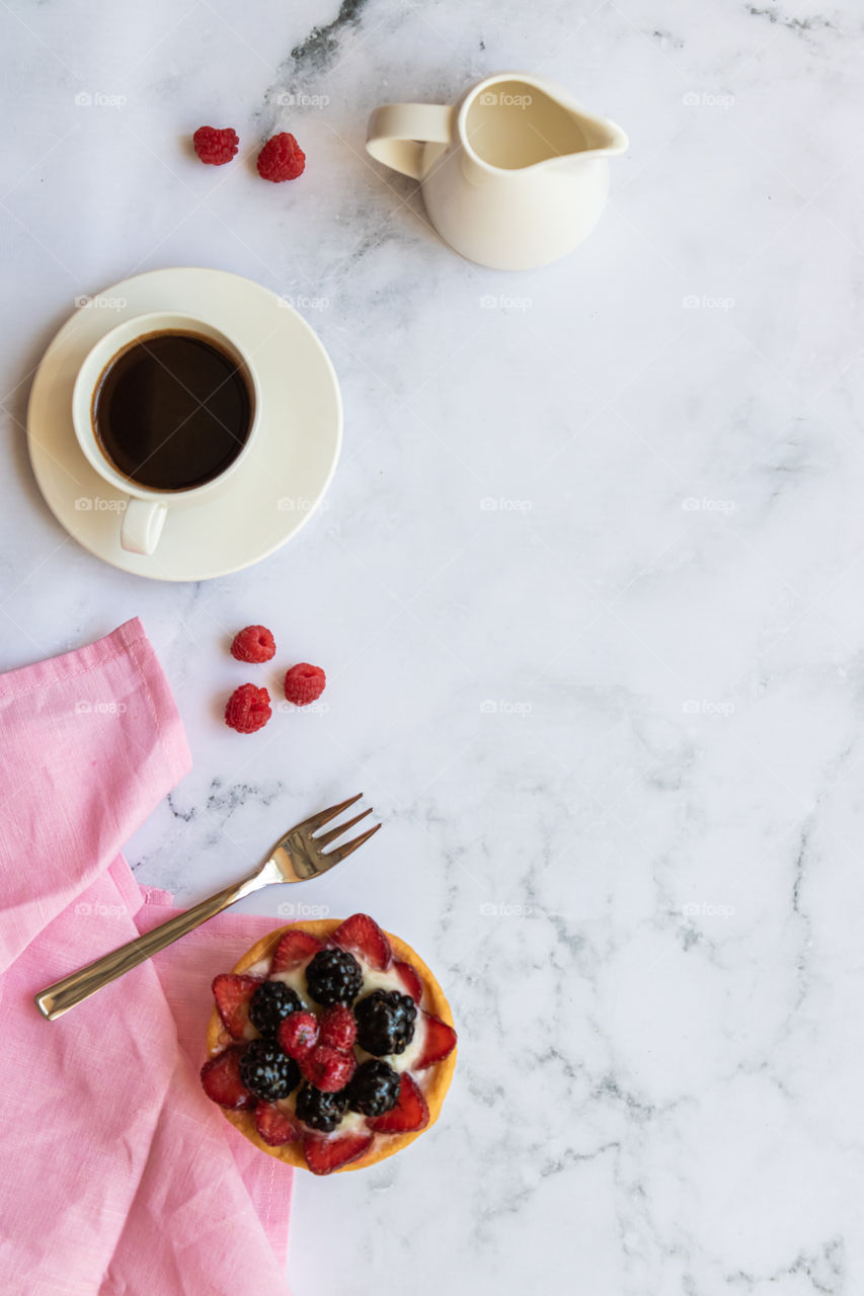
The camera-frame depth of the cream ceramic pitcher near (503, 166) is 61.4cm.
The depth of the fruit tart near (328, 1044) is 54.4cm.
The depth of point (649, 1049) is 62.7cm.
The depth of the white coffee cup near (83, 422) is 57.3cm.
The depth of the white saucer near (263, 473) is 60.0cm.
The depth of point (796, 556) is 64.3cm.
